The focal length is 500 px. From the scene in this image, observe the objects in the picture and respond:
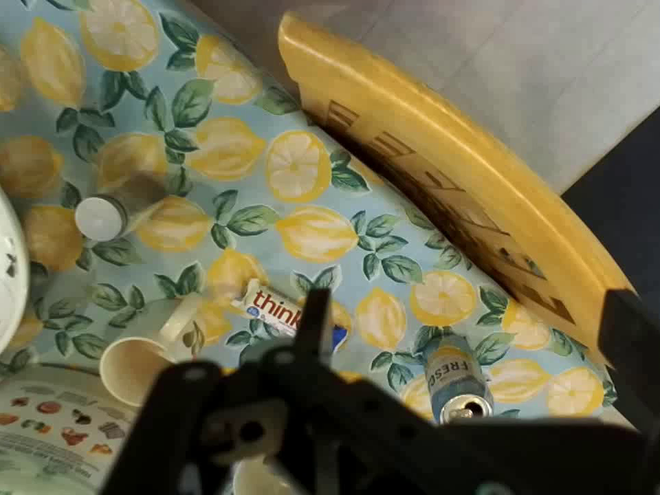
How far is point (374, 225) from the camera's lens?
578mm

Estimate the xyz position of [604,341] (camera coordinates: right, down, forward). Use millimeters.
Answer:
(86, 30, 152)

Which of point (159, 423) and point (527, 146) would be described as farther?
point (527, 146)

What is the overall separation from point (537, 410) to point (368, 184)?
373 millimetres

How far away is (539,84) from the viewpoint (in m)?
1.275

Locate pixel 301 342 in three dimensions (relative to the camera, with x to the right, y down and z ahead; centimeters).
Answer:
(-0.7, 2.4, 12.8)

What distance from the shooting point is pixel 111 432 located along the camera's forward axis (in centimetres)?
57.4

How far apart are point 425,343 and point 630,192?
3.445 feet

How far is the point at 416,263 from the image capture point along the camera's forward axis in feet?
1.932

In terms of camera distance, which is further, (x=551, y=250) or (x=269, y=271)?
(x=269, y=271)

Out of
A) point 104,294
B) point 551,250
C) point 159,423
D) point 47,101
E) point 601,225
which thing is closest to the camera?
point 159,423

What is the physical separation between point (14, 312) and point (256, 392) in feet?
1.785

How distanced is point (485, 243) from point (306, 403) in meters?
0.503

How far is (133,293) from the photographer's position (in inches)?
24.27

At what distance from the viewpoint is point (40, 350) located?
647mm

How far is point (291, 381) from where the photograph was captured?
0.356 ft

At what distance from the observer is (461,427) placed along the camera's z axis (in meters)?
0.097

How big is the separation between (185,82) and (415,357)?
0.412 m

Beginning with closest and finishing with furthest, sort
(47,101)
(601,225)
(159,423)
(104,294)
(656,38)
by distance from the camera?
(159,423), (47,101), (104,294), (656,38), (601,225)

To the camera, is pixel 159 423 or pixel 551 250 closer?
pixel 159 423

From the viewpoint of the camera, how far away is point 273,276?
1.975 ft

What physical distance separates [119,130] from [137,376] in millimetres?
264

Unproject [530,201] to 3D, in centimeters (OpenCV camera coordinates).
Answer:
(14.6, -3.3, 35.5)
